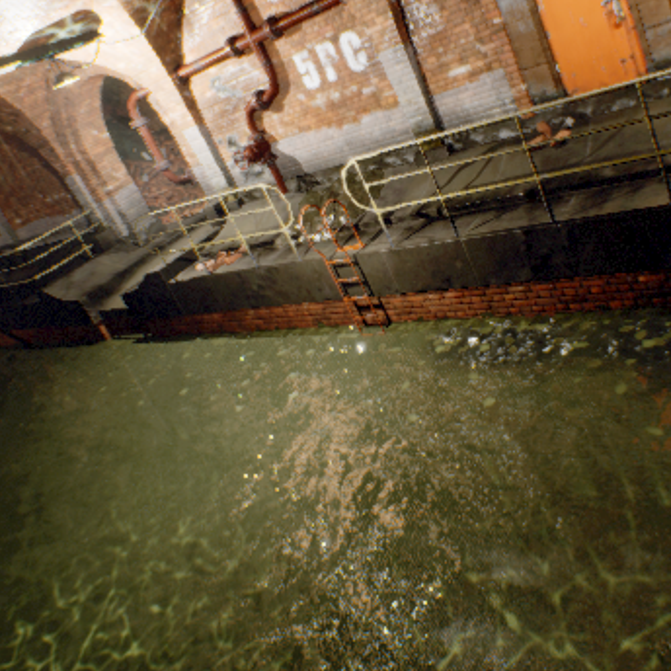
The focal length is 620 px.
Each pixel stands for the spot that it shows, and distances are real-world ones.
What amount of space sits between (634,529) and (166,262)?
8.78m

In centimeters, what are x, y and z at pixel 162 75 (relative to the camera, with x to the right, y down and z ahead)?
(-321, -490, 1124)

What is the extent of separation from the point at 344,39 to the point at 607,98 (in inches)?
162

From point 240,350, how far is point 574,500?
6113mm

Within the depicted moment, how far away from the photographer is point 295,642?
10.8 m

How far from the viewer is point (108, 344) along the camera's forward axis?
14318 mm

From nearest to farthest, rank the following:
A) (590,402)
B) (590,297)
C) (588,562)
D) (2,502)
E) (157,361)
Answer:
(590,297) < (590,402) < (588,562) < (157,361) < (2,502)

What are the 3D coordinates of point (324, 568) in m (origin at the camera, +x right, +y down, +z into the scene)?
(-0.12, 3.77, 11.44)

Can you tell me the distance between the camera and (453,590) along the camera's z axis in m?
9.81

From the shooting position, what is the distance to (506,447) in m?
9.41

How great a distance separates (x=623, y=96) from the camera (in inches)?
289

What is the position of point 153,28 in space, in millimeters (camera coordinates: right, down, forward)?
(-3188, -5396, 10397)

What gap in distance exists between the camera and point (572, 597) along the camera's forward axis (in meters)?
8.66

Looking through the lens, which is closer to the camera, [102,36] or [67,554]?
[102,36]

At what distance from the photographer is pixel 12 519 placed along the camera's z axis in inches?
724

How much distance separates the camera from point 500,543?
31.9 ft

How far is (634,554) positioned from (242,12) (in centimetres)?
985

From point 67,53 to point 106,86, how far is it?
30.9ft

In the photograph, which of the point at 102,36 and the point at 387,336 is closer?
the point at 387,336

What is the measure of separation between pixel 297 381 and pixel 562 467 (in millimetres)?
4648

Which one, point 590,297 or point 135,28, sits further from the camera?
point 135,28

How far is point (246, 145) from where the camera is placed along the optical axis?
11712 mm

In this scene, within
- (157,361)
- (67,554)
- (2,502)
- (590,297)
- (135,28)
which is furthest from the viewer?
(2,502)
